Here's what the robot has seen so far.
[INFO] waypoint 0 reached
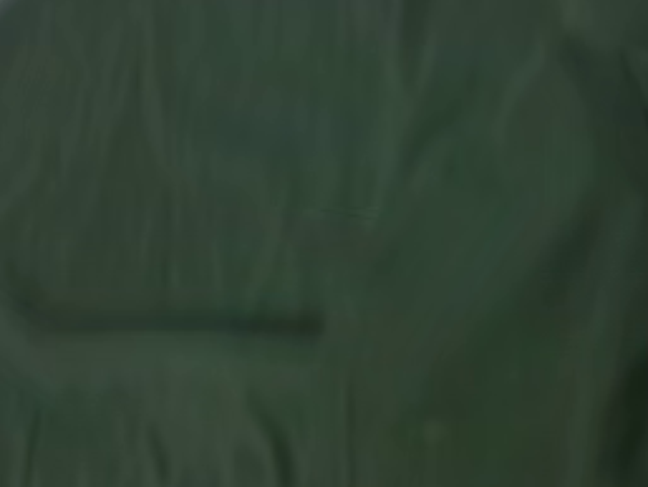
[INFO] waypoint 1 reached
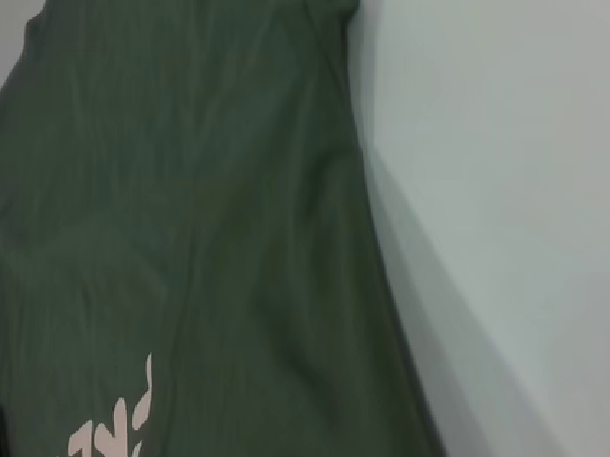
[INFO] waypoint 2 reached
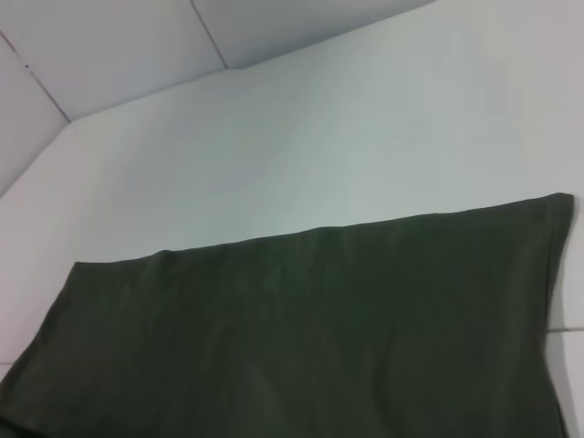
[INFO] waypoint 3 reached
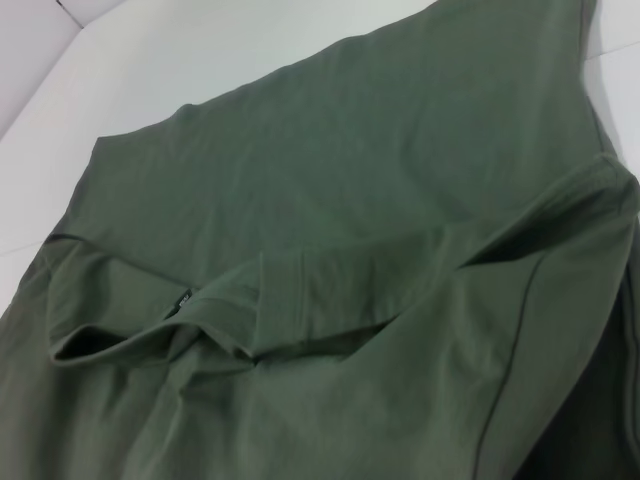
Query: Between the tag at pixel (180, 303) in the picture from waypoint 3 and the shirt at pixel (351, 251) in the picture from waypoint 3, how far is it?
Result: 137 millimetres.
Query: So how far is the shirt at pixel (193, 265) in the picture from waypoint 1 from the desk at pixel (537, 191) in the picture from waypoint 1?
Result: 176 millimetres.
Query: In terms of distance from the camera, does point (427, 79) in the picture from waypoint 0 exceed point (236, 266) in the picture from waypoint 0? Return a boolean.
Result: False
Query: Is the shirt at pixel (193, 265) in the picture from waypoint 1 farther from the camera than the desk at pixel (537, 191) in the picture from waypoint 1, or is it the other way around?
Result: The shirt.
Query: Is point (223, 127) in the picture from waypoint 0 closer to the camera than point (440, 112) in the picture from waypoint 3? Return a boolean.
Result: False
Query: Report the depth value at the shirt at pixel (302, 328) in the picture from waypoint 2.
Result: 433 millimetres.
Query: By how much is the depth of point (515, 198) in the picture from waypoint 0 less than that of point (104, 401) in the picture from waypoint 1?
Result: 90 millimetres.
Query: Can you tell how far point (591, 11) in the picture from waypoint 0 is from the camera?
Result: 344 millimetres.
